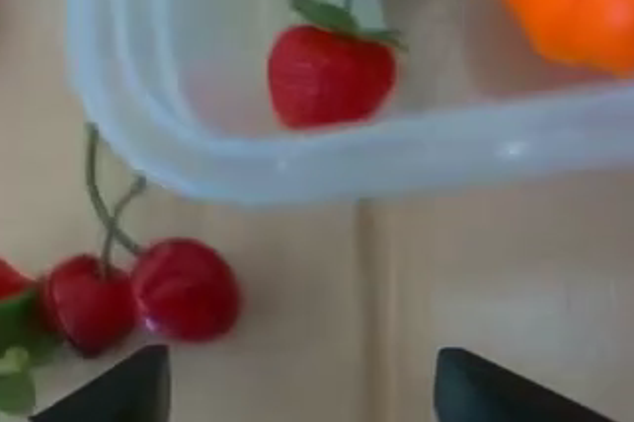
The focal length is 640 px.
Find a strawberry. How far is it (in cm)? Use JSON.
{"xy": [330, 60], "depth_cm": 12.8}
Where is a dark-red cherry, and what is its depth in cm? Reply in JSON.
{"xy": [186, 288], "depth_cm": 13.1}
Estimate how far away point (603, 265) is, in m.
0.131
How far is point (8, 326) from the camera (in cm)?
13.2
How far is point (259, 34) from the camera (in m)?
0.156
